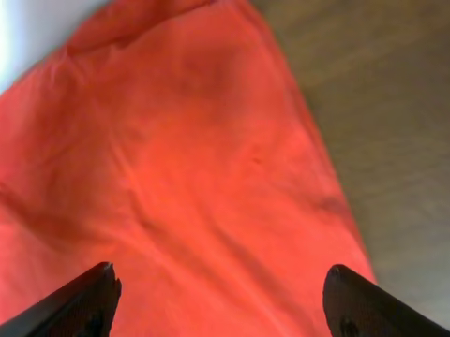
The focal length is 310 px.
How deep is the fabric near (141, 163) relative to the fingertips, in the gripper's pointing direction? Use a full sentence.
In the gripper's forward direction, the gap from the tips to the fabric measures 192 mm.
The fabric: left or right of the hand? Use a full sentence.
Measured against the claw, the fabric lies left.
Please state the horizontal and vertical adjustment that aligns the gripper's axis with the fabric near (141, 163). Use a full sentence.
To line the gripper up with the fabric near (141, 163) in its own frame, it should move 77 mm to the left and 45 mm down.
